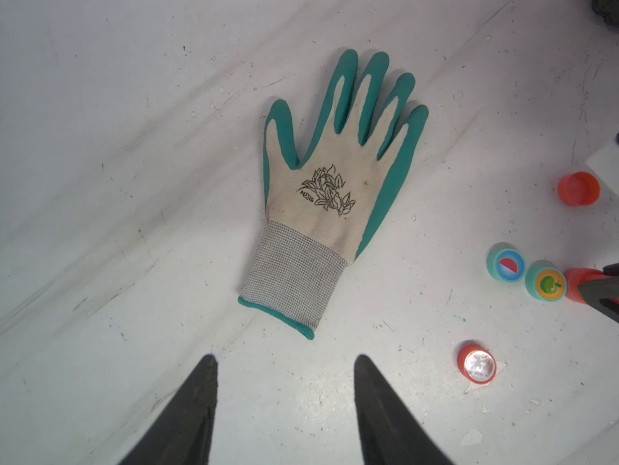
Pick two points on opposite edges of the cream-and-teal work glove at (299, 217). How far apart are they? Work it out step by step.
Real size ≈ 22.4 cm
Opposite edges: (254, 307), (384, 53)
Size in the image = √((384 - 254)² + (307 - 53)²) = 285 px
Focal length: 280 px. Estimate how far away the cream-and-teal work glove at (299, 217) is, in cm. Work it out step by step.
Depth = focal length × real size / size in the image = 280 × 22.4 / 285 = 22.0 cm
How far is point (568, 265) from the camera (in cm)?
22.8
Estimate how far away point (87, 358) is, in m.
0.247
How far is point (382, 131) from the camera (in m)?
0.223
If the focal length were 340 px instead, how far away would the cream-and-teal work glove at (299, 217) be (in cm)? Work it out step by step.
Depth = focal length × real size / size in the image = 340 × 22.4 / 285 = 26.7 cm
